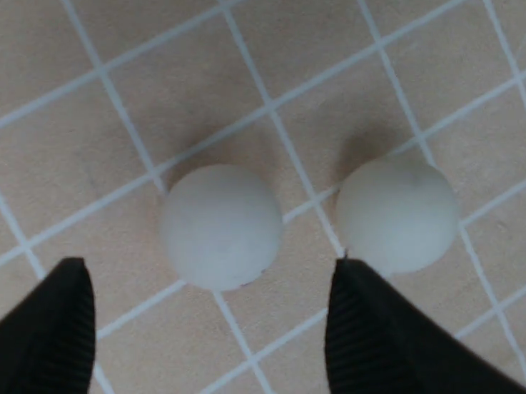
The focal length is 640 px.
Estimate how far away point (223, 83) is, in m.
0.221
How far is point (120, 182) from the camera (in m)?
0.214
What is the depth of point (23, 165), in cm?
20.7
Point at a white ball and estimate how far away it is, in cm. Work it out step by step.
Location: (221, 220)
Edges: (200, 169), (243, 284)
Span in pixels = √((243 - 200)² + (284 - 169)²) = 123 px
Physical span ≈ 3.7 cm
Distance from the camera = focal length · physical span / span in pixels = 640 · 3.7 / 123 = 19.3 cm
